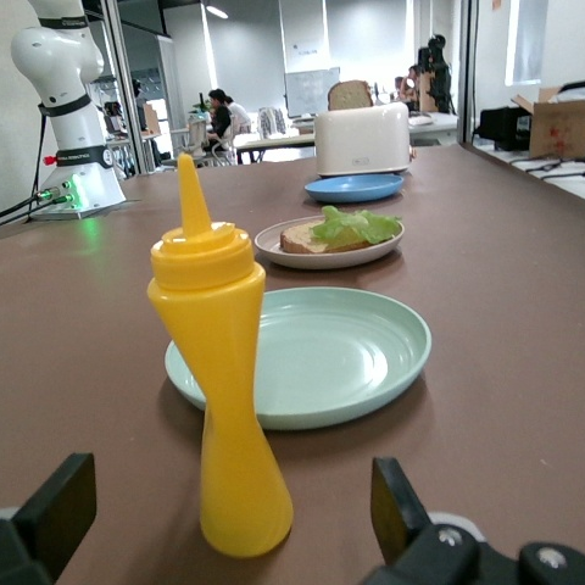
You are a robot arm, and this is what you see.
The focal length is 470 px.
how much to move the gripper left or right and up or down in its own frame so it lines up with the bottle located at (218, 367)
0.007 metres to the left / 0.031 metres up.
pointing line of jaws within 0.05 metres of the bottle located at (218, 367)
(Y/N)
Y.
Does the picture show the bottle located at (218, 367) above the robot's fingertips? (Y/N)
Y.
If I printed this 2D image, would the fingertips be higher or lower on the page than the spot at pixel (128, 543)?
Higher.
